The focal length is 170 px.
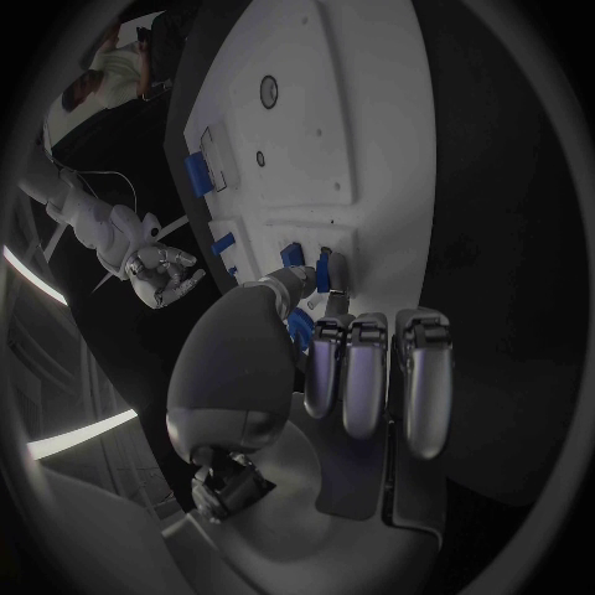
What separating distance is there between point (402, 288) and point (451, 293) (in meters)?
0.038

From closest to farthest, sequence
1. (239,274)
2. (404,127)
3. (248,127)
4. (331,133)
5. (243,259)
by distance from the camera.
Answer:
1. (404,127)
2. (331,133)
3. (248,127)
4. (243,259)
5. (239,274)

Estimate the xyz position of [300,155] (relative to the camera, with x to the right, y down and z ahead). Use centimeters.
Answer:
(0.0, -8.4, 10.9)

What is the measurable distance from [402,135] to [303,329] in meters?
0.217

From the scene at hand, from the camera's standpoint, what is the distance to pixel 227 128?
15.5 centimetres

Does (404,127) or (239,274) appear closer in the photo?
(404,127)

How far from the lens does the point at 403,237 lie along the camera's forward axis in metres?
0.096

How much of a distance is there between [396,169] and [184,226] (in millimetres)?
1935

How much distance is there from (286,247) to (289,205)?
35 millimetres

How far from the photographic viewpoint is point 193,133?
0.213 metres

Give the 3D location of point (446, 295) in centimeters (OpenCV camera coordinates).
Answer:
(10.3, -0.1, 9.4)

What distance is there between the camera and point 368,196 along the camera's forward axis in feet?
0.325

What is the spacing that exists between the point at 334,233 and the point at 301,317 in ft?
0.437

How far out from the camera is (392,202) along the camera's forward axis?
9.0 centimetres

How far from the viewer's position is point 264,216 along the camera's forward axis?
197 millimetres

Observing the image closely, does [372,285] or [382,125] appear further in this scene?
[372,285]

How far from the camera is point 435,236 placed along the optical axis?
0.269 feet

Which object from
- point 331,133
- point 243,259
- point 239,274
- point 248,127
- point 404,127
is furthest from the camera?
point 239,274

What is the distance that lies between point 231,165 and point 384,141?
7.19 inches

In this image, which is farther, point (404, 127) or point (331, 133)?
point (331, 133)

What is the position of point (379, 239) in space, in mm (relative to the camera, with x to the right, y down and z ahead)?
(56, -33, 110)

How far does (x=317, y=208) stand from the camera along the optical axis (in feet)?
0.444

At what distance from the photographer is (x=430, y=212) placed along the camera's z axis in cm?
7.5
